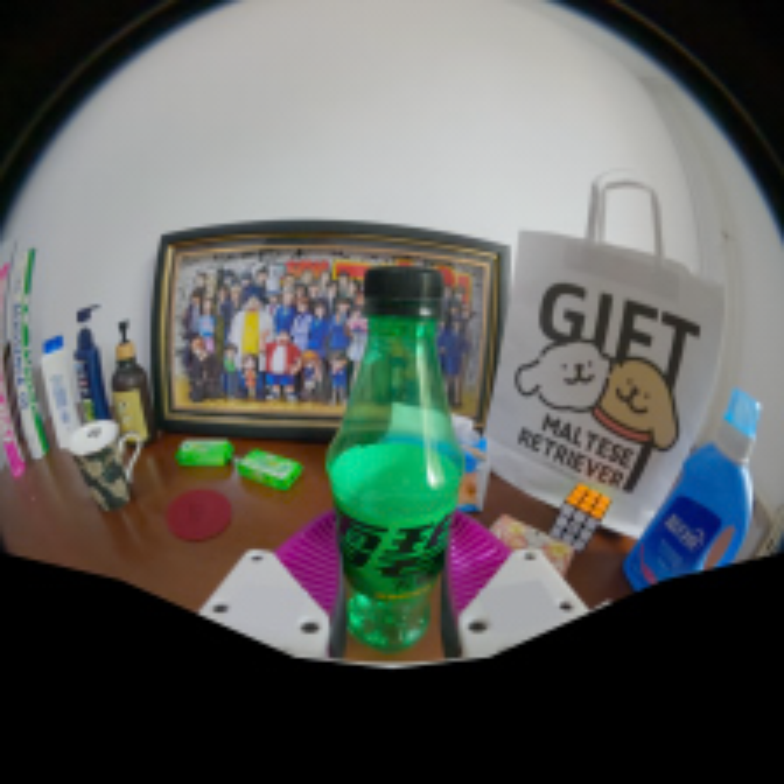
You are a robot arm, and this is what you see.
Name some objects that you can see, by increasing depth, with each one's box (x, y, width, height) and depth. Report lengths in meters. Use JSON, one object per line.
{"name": "Rubik's cube", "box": [550, 483, 59, 67], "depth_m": 0.275}
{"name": "red round coaster", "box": [168, 490, 63, 52], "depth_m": 0.284}
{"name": "white paper gift bag", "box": [486, 178, 238, 361], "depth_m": 0.298}
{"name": "green snack packet", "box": [175, 441, 59, 25], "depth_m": 0.370}
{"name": "green snack packet", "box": [234, 452, 67, 38], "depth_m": 0.370}
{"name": "framed group photo", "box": [150, 220, 361, 221], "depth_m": 0.444}

